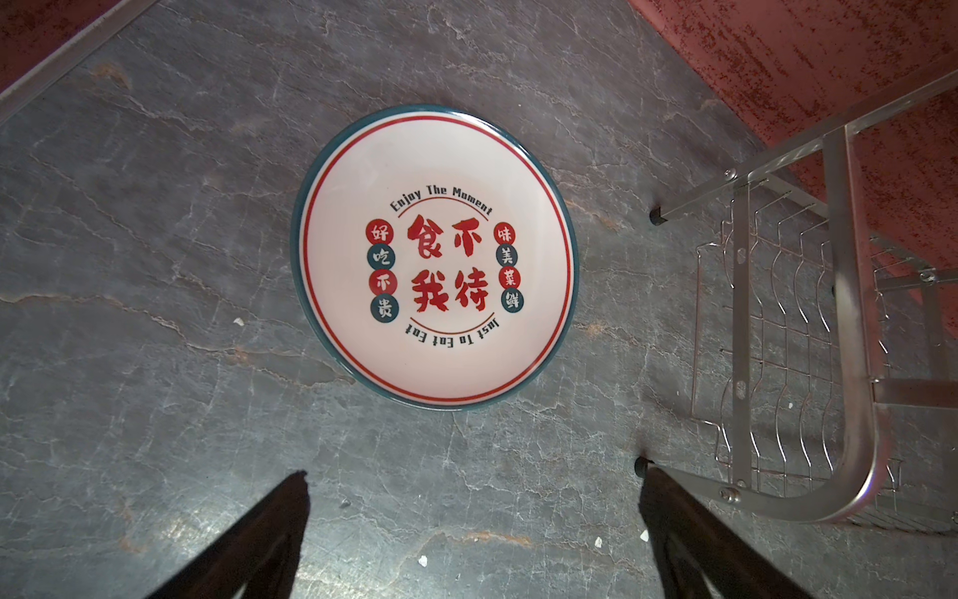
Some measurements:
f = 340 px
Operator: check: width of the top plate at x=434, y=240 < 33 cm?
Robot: yes
